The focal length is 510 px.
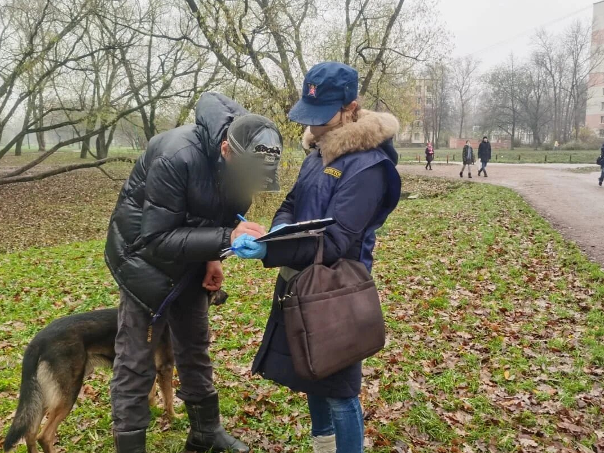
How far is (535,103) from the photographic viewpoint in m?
63.0

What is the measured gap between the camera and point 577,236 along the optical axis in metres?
10.2

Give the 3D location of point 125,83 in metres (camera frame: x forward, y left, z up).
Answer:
(28.48, 9.74, 7.92)

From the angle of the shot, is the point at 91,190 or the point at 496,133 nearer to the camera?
the point at 91,190

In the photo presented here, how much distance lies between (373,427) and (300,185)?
218 centimetres

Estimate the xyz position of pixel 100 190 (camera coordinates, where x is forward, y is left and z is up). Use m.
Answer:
(22.47, 8.81, 1.56)

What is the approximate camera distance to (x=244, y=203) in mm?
2900

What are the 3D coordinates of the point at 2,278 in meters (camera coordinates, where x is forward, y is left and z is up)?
(8.51, 4.94, -0.86)

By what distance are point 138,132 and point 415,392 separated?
1530 inches

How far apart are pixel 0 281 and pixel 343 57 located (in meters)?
13.8

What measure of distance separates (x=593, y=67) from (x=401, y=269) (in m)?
66.7

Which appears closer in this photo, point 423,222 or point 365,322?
point 365,322

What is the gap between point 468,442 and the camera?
3696 mm

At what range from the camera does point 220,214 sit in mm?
2899

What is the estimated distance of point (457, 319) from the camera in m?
6.15

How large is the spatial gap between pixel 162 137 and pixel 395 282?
18.0 feet

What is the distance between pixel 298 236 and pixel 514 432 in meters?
2.65

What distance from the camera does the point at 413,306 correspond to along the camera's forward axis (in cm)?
658

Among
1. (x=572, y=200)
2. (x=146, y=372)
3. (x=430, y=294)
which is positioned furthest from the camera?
(x=572, y=200)

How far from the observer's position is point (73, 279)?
841 cm

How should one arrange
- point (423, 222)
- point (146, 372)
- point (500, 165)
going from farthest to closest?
point (500, 165) → point (423, 222) → point (146, 372)

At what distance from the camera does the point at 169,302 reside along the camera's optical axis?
2.87m

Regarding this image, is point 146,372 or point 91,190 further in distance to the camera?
point 91,190
